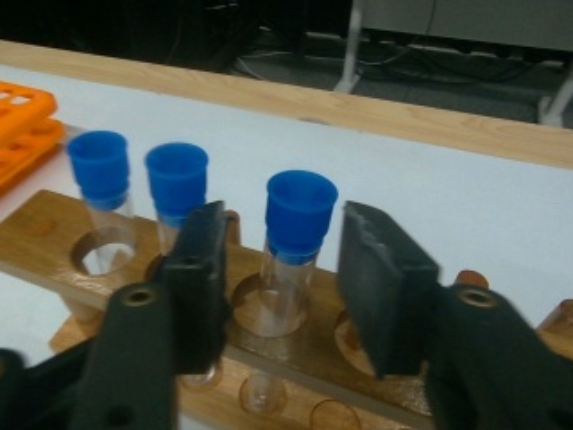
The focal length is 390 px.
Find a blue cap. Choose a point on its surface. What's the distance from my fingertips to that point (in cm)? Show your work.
Where the fingertips would meet: pixel (275, 237), depth: about 11.2 cm
Blue cap: pixel (95, 149), depth: about 10.7 cm
Ahead = object depth - fingertip depth = 10.7 - 11.2 = -0.5 cm
Right of the fingertips: about -5.0 cm
Down from the fingertips: about -2.4 cm
Straight-line distance = sqrt(ahead^2 + right^2 + down^2) = sqrt((-0.5)^2 + (-5.0)^2 + (-2.4)^2) = 5.6 cm
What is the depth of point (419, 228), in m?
0.245
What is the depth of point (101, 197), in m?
0.110
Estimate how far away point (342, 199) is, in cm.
26.7
